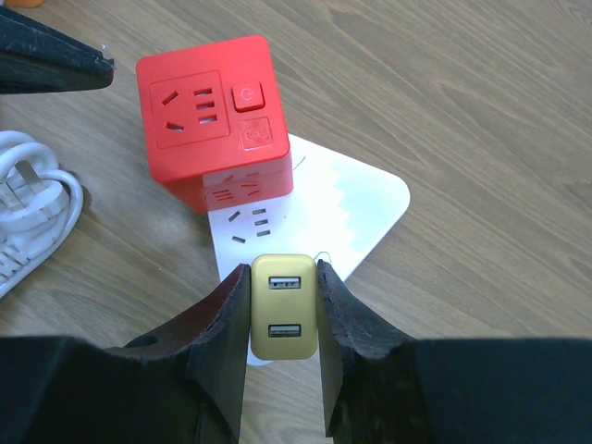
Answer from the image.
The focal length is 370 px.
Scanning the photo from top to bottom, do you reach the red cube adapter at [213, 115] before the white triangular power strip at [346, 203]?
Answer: yes
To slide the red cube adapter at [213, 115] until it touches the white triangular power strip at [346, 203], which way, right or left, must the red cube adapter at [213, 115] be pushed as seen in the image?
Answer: right
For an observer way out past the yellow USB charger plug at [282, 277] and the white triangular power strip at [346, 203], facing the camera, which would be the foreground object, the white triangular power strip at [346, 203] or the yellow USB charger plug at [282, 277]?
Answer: the white triangular power strip
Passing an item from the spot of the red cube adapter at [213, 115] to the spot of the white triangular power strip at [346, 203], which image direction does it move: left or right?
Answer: right
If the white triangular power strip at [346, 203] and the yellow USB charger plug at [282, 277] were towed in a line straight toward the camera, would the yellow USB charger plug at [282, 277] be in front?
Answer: yes
